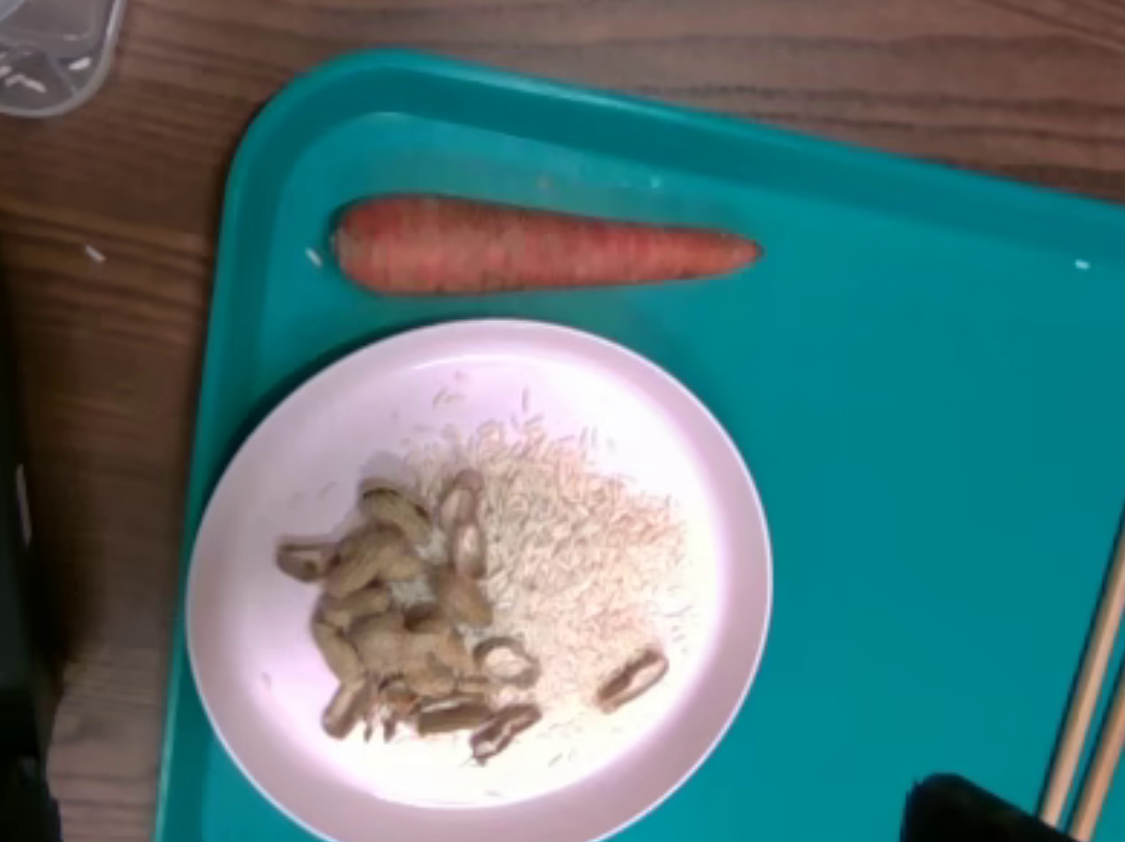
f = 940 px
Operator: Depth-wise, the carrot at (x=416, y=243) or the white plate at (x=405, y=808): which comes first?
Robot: the carrot
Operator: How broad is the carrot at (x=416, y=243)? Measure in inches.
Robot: 0.8 inches
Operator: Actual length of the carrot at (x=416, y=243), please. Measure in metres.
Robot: 0.128 metres
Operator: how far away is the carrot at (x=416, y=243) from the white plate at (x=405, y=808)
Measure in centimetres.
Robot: 19.0 centimetres
